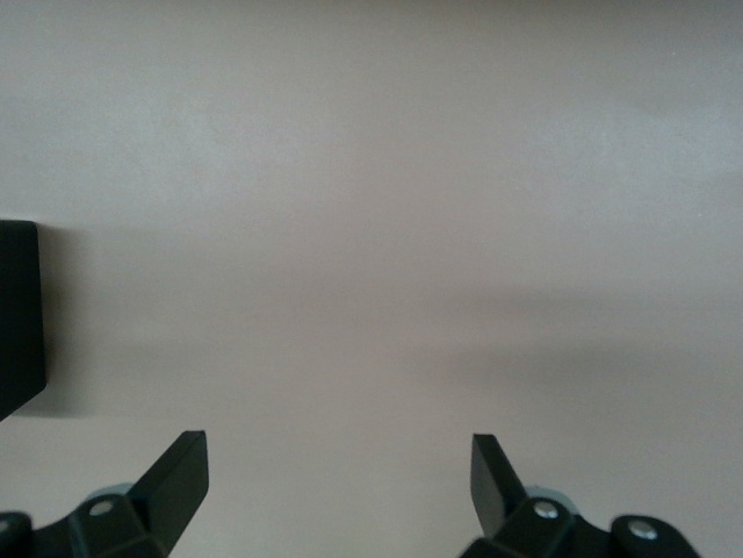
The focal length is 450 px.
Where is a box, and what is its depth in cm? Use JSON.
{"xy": [17, 314], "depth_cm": 51.8}
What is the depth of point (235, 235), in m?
0.550
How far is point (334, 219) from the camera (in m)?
0.546
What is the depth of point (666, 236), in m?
0.550
